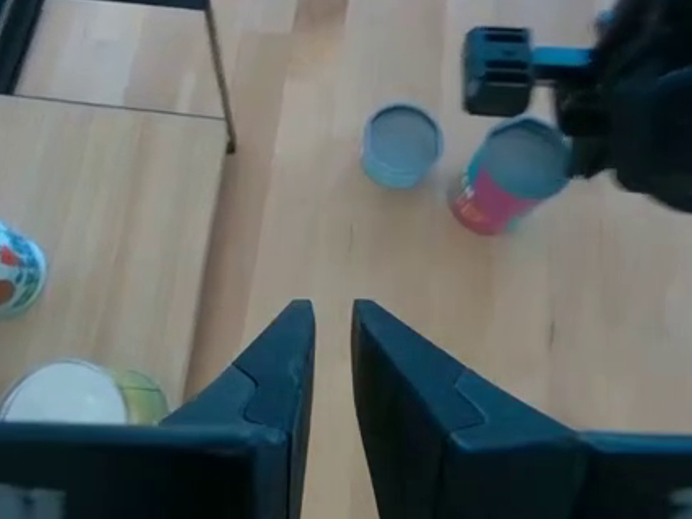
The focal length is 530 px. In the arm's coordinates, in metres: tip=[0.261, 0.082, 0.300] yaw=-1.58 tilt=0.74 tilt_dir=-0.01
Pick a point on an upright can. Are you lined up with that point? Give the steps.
Upright can: pixel (508, 177)
Where the gripper would land if lowered straight down: (295, 416)
Gap right in the image ~ 0.146 m
Gap up in the image ~ 0.149 m
Image right, in the arm's axes = (cos(yaw), sin(yaw)) = (cos(-1.58), sin(-1.58)) = (-0.009, -1.000)
Image up, in the arm's axes = (-sin(yaw), cos(yaw)) = (1.000, -0.009)
Move = gap right * image right + gap up * image up = 0.146 * (-0.009, -1.000) + 0.149 * (1.000, -0.009) = (0.148, -0.147) m
New position = tip + move = (0.261, 0.082) + (0.148, -0.147) = (0.409, -0.065) m
Length of the move = sqrt(0.148**2 + (-0.147)**2) = 0.209 m
Lined up (within 0.02 m)? 0.209 >= 0.02, so no
